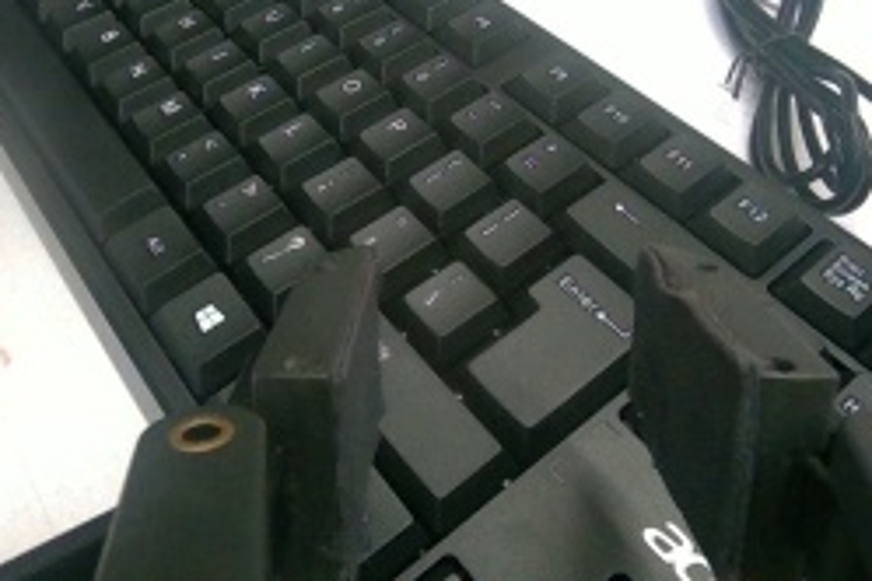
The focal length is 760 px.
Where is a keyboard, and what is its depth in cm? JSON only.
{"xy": [267, 99], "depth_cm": 18.2}
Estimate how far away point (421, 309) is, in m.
0.144
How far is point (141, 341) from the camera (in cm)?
15.0
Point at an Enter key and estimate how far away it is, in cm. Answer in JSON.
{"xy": [548, 376], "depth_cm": 13.5}
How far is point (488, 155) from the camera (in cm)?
16.9
